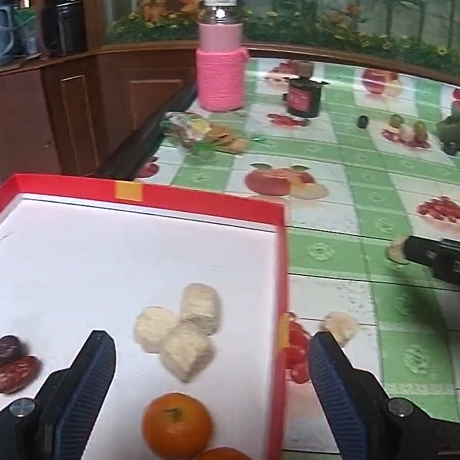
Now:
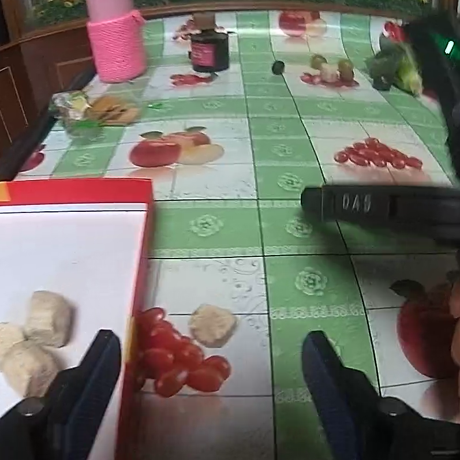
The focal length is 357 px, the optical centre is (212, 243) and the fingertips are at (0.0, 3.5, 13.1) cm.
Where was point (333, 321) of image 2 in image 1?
[423, 336]
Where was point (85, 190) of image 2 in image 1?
[220, 205]
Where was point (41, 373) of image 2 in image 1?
[204, 352]
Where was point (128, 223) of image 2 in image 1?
[259, 240]
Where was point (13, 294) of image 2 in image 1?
[155, 284]
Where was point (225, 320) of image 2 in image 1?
[351, 325]
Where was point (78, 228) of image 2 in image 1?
[212, 236]
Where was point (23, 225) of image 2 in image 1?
[154, 225]
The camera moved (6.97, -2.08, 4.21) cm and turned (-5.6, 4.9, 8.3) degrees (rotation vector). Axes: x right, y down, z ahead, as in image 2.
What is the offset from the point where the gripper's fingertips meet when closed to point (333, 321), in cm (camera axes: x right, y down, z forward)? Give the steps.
Match in image 1: (423, 336)
Lens distortion: too large to triangulate
Estimated depth ~ 19.3 cm
Right of the camera ~ 7.0 cm
Down from the camera ~ 4.5 cm
From the fingertips = (right, down, depth) - fingertips = (7.0, 4.5, 19.3) - (0.0, 3.5, 13.1) = (7.0, 1.0, 6.2) cm
Is that point where the fingertips would close? no
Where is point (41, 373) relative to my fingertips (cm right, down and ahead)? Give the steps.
Match in image 1: (204, 352)
Lens distortion: too large to triangulate
Estimated depth ~ 15.3 cm
Right of the camera ~ -8.4 cm
Down from the camera ~ 6.4 cm
From the fingertips = (right, down, depth) - fingertips = (-8.4, 6.4, 15.3) - (0.0, 3.5, 13.1) = (-8.4, 2.9, 2.2) cm
Is that point where the fingertips would close? no
